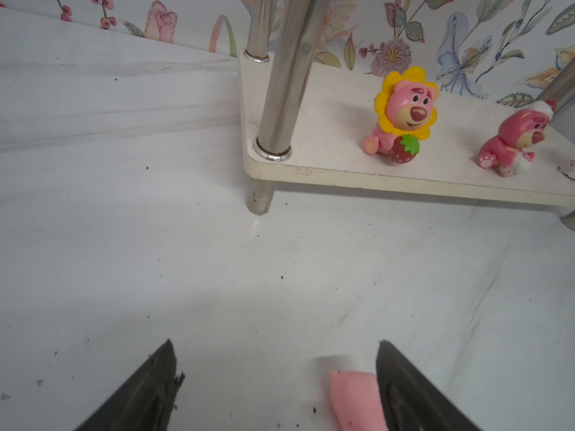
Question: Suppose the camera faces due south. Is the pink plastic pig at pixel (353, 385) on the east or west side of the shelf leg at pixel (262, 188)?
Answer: west

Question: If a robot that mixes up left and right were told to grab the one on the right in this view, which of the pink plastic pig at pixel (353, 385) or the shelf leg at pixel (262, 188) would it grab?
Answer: the shelf leg

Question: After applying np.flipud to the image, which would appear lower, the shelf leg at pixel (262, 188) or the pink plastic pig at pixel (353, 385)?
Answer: the shelf leg

